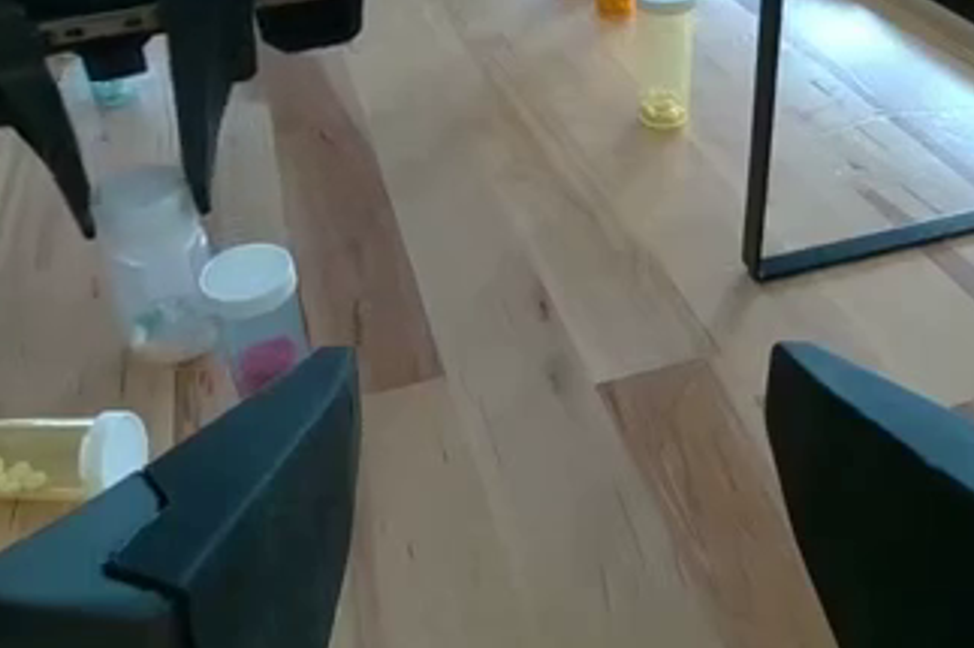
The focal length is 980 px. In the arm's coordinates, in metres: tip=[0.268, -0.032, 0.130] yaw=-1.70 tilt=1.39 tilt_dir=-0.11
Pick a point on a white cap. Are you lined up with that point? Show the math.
White cap: at (248, 278)
Going straight down, the gripper lands: below the picture
Gap right in the picture: about -0.083 m
Gap up in the picture: about 0.137 m
Picture right, in the arm's axes = (cos(yaw), sin(yaw)) = (cos(-1.70), sin(-1.70)) = (-0.129, -0.992)
Picture up, in the arm's axes = (-sin(yaw), cos(yaw)) = (0.992, -0.129)
Move = gap right * picture right + gap up * picture up = -0.083 * (-0.129, -0.992) + 0.137 * (0.992, -0.129) = (0.147, 0.065) m
Goal = tip + move = (0.268, -0.032) + (0.147, 0.065) = (0.415, 0.033) m
Length of the move = sqrt(0.147^2 + 0.065^2) = 0.161 m
Lined up (within 0.02 m)? 0.161 >= 0.02, so no
